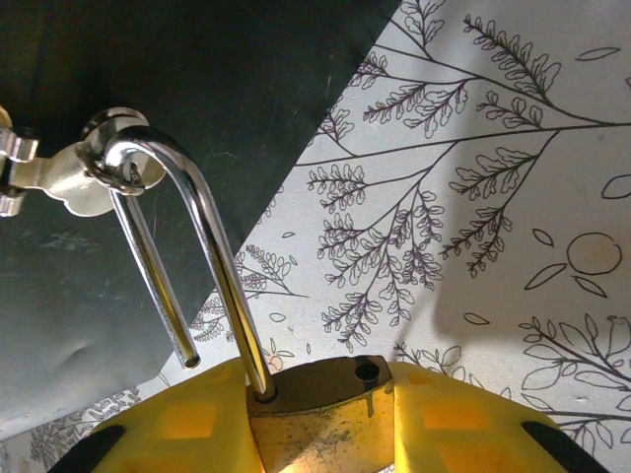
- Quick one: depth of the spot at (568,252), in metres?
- Somewhere near 0.079 metres.
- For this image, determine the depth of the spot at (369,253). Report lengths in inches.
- It's 4.1 inches away.
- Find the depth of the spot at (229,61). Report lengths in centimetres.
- Looks like 8.1 centimetres.
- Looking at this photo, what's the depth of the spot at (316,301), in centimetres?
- Roughly 11.6 centimetres from the viewpoint.
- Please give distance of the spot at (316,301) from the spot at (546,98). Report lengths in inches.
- About 3.0 inches apart.
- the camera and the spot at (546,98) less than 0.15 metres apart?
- Yes.
